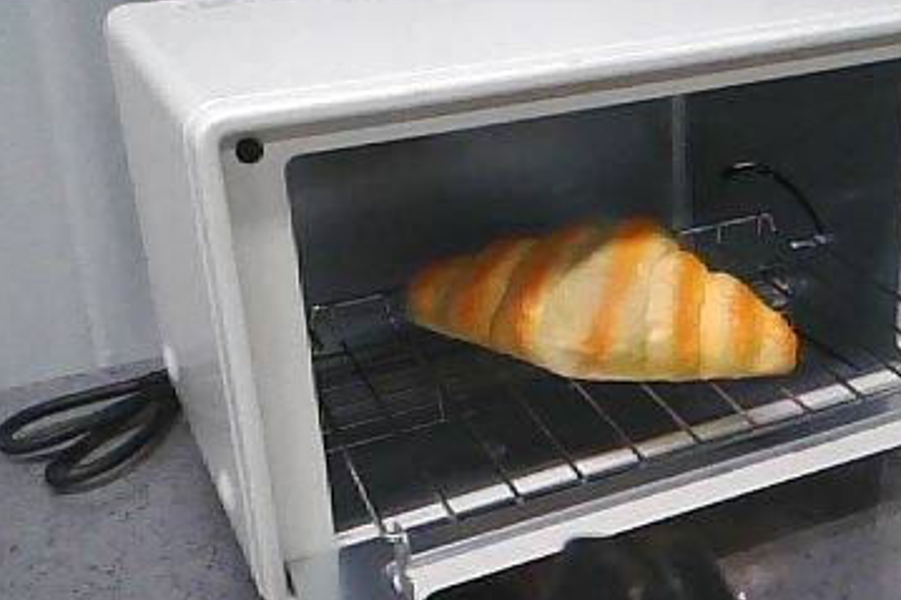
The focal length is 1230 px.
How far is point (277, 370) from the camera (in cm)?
39.4
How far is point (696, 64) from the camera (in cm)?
42.0
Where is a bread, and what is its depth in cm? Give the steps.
Location: (591, 300)
Edges: (410, 300), (759, 300)
Size in the image = 759 − 410 = 349 px
Real size ≈ 13.8 cm
Distance = focal length × real size / size in the image = 1230 × 13.8 / 349 = 48.6 cm
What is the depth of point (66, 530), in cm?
52.2
